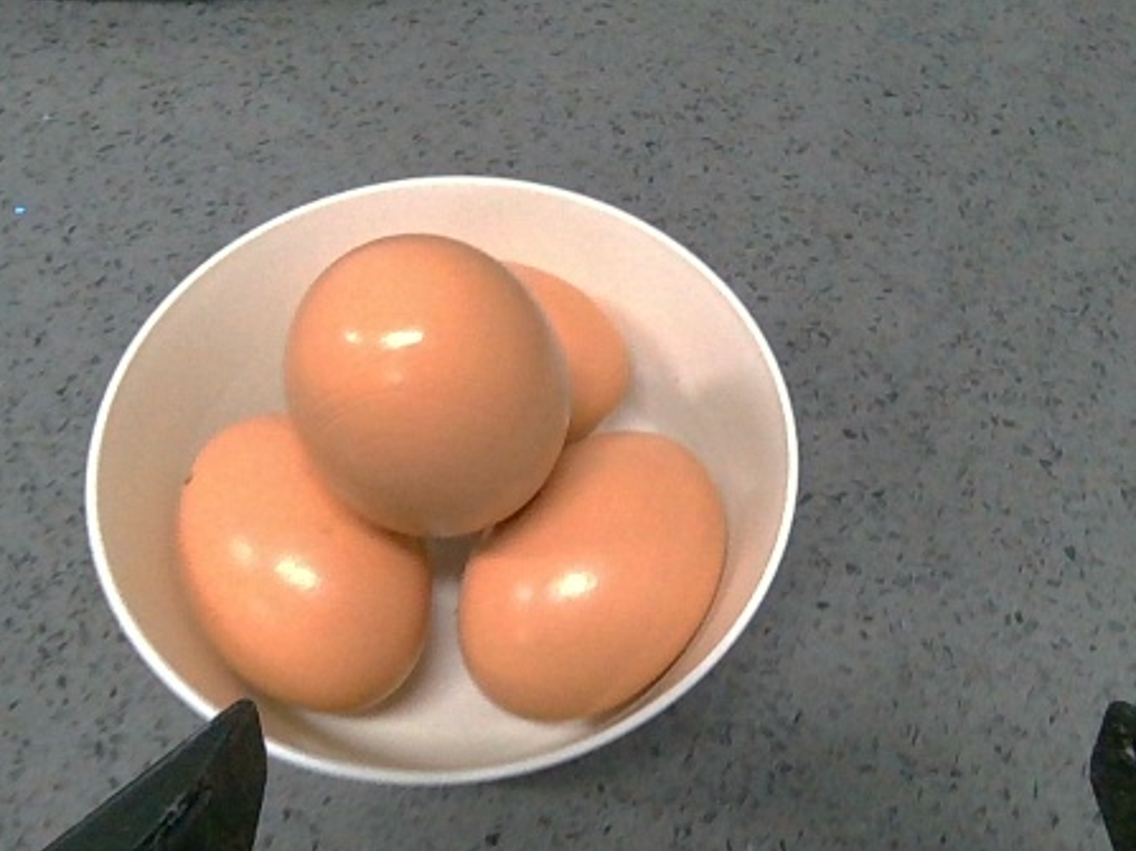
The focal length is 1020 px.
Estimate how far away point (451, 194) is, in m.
0.196
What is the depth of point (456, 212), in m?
0.197
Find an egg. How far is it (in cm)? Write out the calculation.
Location: (311, 598)
Endpoints: (188, 477), (403, 679)
Size in the image = √((403 − 188)² + (679 − 477)²) = 295 px
True size ≈ 5.0 cm
Depth = focal length × true size / size in the image = 1020 × 5.0 / 295 = 17.3 cm
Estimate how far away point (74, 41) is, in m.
0.287
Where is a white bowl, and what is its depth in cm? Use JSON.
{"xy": [199, 369], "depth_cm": 18.5}
